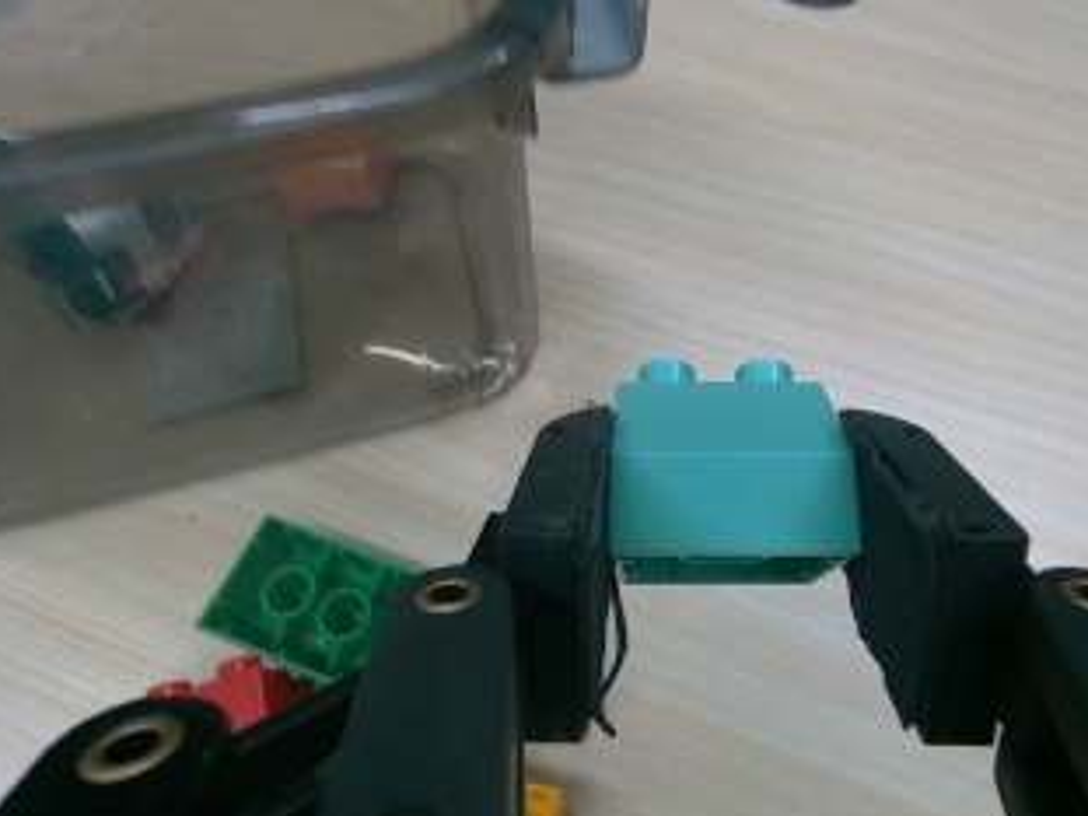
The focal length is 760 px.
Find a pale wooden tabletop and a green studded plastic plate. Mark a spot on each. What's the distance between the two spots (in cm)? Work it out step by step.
Pale wooden tabletop: at (1061, 264), depth ≈ 27.1 cm
Green studded plastic plate: at (306, 597), depth ≈ 19.6 cm
Offset across the image ≈ 25.7 cm
Depth offset = 27.1 − 19.6 = 7.5 cm
Total distance = √(offset across the image² + depth offset²) = √(25.7² + 7.5²) = 26.8 cm
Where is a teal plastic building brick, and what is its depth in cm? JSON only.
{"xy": [729, 481], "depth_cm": 9.6}
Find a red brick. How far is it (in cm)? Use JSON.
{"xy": [246, 691], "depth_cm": 16.8}
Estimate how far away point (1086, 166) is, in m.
0.29
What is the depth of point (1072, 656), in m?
0.06
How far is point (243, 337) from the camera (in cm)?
24.9
